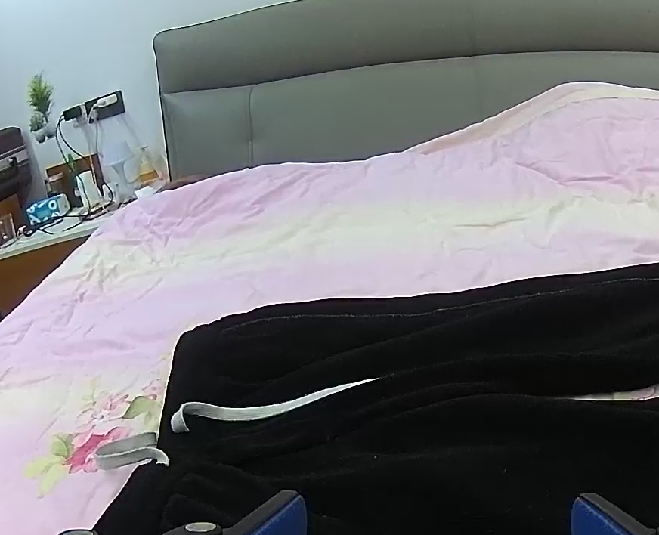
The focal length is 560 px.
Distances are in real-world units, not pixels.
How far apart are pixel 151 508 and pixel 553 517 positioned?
0.257 m

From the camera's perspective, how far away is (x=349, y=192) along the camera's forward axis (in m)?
1.060

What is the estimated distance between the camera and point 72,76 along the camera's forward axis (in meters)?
1.841

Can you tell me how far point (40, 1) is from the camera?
177.0 centimetres

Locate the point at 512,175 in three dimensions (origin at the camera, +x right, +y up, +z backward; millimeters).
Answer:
(336, 181, -1011)

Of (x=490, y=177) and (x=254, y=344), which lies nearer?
(x=254, y=344)

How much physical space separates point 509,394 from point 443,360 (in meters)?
0.080

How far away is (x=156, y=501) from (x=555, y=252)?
0.573 m

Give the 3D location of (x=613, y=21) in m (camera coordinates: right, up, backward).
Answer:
(0.704, 0.692, -1.254)

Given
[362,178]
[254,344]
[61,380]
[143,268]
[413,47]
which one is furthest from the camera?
[413,47]

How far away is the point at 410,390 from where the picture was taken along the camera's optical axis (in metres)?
0.416

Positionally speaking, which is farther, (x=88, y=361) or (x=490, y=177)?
(x=490, y=177)

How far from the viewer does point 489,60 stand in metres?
1.357

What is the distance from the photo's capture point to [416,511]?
0.321 m

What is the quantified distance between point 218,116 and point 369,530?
1.435 m

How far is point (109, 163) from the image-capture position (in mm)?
1862

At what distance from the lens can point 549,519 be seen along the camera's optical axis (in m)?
0.282

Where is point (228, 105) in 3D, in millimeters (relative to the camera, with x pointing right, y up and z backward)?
(-300, 470, -1559)

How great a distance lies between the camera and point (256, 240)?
92.7 cm

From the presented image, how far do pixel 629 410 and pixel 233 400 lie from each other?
0.296 m

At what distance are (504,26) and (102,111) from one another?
1.355m

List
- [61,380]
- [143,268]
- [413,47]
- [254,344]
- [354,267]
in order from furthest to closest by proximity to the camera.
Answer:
[413,47], [143,268], [354,267], [61,380], [254,344]

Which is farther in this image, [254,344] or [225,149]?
[225,149]
